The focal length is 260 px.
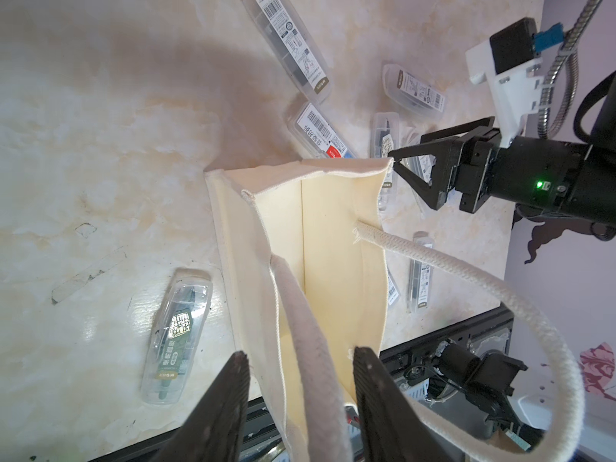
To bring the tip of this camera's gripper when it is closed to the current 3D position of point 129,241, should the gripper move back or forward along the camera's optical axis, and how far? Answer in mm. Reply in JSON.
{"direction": "forward", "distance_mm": 151}

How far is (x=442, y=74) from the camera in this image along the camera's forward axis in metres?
0.440

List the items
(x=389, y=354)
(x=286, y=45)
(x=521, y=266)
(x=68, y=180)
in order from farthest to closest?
(x=521, y=266), (x=389, y=354), (x=286, y=45), (x=68, y=180)

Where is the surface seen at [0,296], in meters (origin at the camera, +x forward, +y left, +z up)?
(0.208, 0.259, -0.052)

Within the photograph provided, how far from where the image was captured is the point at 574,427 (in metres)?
0.126

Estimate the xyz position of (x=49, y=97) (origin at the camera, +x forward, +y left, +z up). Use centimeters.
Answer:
(20.2, 21.5, 10.4)

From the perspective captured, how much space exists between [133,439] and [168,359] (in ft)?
0.292

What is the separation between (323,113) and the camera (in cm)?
33.4

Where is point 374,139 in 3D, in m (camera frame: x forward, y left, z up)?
(0.376, -0.096, 0.125)

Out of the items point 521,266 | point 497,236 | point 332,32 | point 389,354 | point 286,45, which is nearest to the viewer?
point 286,45

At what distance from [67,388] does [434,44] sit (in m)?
0.633

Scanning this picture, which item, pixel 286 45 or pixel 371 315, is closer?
pixel 371 315

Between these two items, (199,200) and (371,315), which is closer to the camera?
(371,315)

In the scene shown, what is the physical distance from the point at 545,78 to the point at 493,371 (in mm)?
439

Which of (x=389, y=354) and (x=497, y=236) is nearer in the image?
(x=389, y=354)

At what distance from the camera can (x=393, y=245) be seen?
190 millimetres

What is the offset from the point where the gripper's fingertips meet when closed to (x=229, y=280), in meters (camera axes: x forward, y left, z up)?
(0.205, 0.089, -0.007)

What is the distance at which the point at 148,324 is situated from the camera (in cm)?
27.0

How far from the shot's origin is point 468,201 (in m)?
0.255

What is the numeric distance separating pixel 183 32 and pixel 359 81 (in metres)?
0.224

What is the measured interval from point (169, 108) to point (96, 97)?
58 mm

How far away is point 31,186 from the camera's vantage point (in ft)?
0.674

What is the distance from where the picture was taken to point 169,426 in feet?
0.988

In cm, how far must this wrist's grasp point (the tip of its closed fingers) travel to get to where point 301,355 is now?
1.4

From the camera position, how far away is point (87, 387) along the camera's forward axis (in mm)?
251

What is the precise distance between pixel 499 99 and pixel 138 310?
391mm

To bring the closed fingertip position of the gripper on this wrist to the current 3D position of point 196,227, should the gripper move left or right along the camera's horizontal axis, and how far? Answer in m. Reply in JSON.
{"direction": "left", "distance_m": 0.119}
